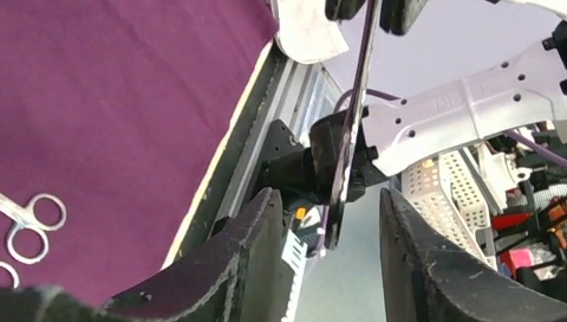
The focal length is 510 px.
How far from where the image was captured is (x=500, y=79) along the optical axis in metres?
0.455

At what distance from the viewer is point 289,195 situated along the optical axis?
1.889 ft

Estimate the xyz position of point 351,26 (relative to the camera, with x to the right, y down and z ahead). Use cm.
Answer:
(10.8, -21.2, 79.3)

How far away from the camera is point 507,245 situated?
3.537 meters

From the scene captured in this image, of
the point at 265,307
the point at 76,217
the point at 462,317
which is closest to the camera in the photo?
the point at 462,317

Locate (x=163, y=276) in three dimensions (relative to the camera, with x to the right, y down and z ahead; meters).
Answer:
(-0.021, 0.020, 0.092)

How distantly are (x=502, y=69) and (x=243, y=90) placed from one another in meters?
0.309

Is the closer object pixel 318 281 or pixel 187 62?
pixel 187 62

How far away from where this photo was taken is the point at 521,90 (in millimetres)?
440

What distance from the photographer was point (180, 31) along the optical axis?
0.569 m

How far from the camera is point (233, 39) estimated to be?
2.136 ft

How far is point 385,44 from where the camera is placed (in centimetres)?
80.3

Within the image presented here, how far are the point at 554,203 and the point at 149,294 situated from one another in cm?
391.3

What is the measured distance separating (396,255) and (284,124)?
576 millimetres

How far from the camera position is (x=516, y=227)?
11.151 ft

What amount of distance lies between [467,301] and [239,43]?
0.617 m

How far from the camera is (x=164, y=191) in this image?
47.7 cm

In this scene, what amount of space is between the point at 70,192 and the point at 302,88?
435 millimetres

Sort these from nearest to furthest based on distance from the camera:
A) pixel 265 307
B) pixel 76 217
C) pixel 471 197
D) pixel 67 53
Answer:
pixel 265 307, pixel 76 217, pixel 67 53, pixel 471 197

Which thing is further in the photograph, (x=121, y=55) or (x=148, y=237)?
(x=121, y=55)

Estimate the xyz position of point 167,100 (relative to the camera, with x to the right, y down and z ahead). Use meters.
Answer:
(-0.114, -0.061, 0.517)

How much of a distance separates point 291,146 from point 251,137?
6.9 cm
